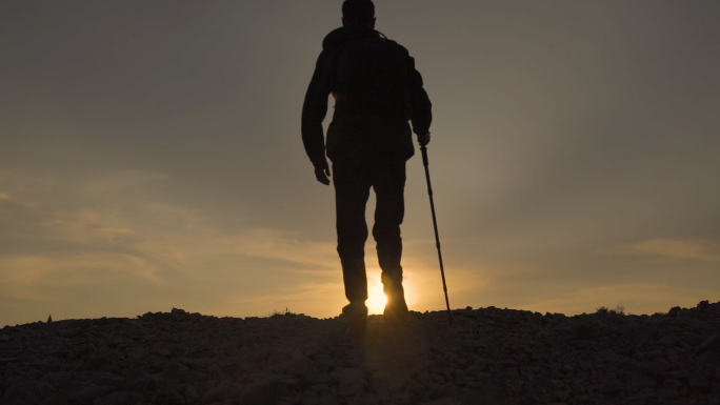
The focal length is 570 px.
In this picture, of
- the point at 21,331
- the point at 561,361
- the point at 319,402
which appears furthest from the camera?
the point at 21,331

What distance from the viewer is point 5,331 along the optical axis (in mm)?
8203

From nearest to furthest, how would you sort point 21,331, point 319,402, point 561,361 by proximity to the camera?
point 319,402 → point 561,361 → point 21,331

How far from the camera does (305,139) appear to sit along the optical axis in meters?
7.39

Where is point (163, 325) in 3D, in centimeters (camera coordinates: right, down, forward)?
(-289, 181, 844)

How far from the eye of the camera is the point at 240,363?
6477 mm

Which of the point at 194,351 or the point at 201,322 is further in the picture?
the point at 201,322

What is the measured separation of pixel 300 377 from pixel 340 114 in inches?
126

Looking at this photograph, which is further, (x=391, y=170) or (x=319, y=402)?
(x=391, y=170)

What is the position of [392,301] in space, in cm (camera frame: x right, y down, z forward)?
(41, 126, 727)

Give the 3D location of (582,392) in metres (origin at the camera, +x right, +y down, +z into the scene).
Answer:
(2.18, 1.86, 5.61)

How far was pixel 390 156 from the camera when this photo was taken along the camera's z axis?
23.5 feet

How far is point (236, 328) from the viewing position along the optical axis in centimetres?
832

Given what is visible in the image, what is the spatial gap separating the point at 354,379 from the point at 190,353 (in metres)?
2.28

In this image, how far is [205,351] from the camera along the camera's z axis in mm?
6930

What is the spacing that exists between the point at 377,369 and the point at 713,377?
128 inches

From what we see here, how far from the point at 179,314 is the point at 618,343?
20.9 feet

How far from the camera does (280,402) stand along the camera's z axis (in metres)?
5.29

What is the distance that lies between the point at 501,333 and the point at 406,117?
119 inches

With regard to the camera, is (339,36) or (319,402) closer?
(319,402)

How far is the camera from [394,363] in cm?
613

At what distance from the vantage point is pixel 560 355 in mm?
6512

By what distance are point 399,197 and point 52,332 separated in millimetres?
5235
